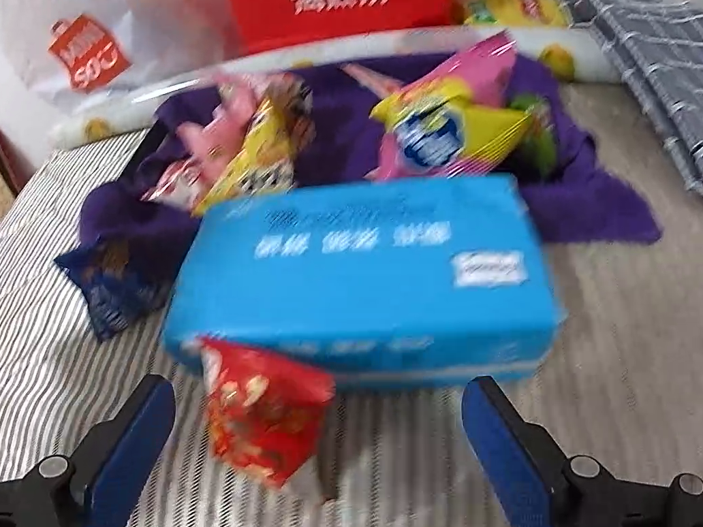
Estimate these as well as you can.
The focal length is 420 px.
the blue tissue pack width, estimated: 92 mm
